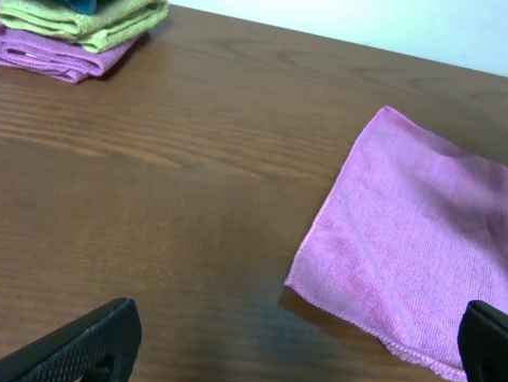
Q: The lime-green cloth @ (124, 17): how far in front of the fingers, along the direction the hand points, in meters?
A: 0.362 meters
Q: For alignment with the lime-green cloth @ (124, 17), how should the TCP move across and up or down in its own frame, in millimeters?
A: left: 194 millimeters, up: 79 millimeters
